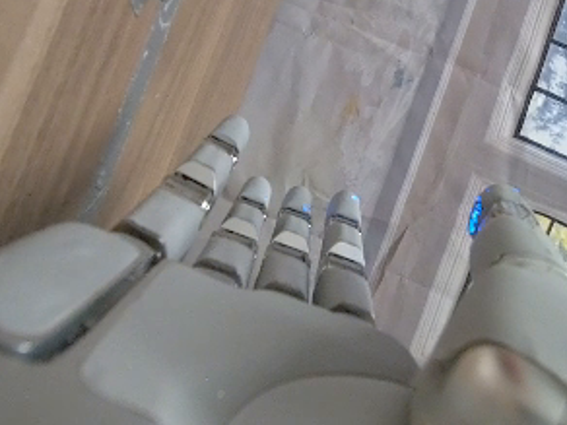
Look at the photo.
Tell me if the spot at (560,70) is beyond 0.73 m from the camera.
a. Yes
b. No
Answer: b.
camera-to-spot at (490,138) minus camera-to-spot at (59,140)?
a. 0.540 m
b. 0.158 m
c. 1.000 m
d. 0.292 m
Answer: d.
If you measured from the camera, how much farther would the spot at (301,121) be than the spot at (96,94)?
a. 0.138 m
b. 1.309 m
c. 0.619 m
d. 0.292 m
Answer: d.
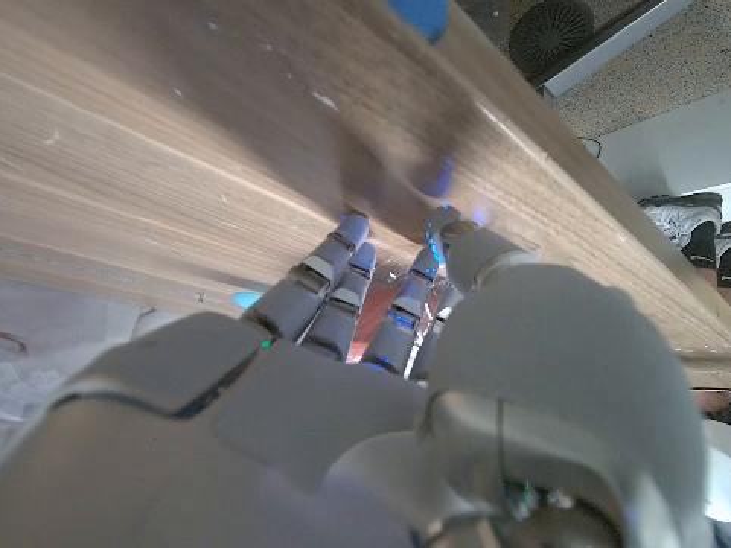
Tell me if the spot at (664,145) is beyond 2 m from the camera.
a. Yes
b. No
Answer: b.
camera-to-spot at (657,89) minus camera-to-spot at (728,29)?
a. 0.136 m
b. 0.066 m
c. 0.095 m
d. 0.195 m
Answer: a.
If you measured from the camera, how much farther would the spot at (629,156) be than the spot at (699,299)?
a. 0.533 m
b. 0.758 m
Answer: b.
